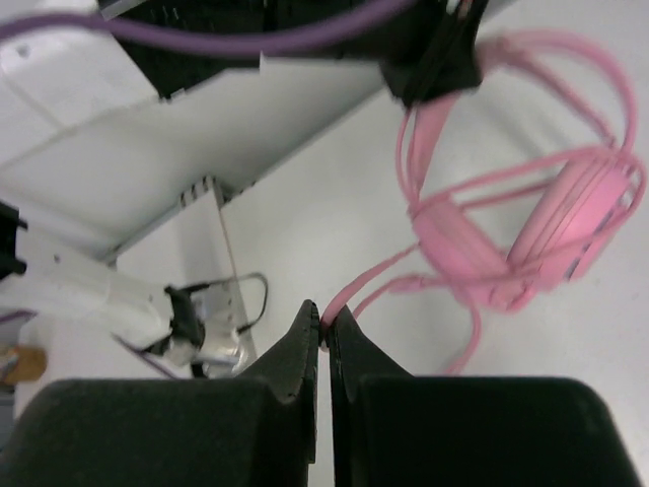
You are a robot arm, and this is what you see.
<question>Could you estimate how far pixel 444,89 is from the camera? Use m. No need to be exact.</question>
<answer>0.33m.</answer>
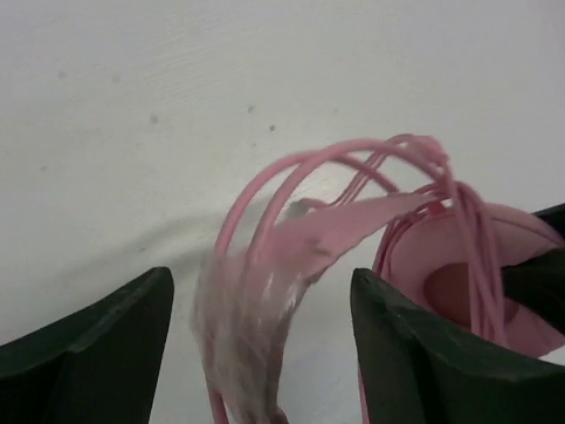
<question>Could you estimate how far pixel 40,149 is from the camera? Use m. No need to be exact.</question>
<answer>0.36m.</answer>
